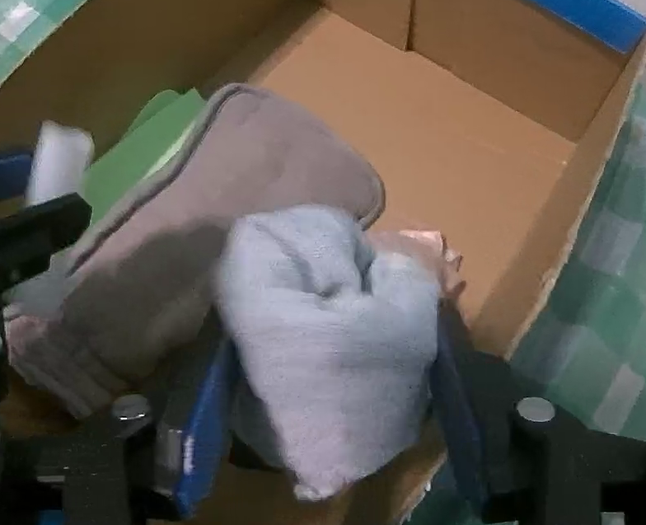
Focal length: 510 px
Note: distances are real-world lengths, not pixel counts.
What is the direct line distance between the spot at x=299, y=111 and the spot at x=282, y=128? 1.9 cm
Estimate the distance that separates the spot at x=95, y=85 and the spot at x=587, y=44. 24.9 cm
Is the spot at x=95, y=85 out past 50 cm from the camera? no
